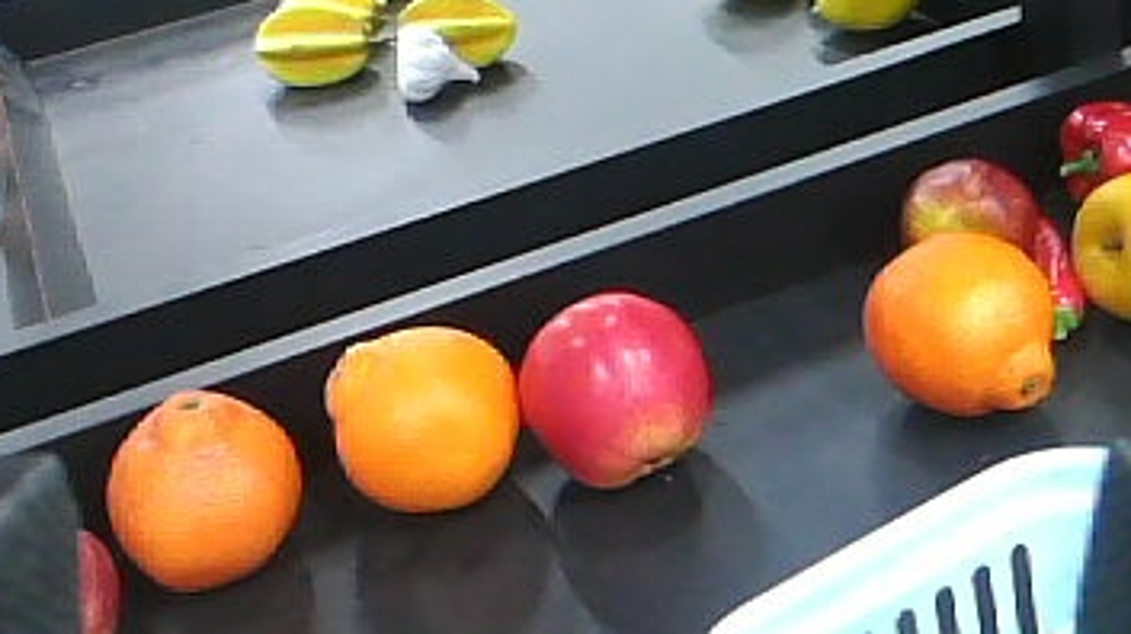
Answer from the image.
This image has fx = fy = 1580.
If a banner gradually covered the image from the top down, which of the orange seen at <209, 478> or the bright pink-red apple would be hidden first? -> The bright pink-red apple.
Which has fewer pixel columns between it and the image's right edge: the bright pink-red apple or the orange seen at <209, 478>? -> The bright pink-red apple.
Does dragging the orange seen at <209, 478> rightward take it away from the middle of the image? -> No.
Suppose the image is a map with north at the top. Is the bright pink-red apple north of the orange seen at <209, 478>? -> Yes.
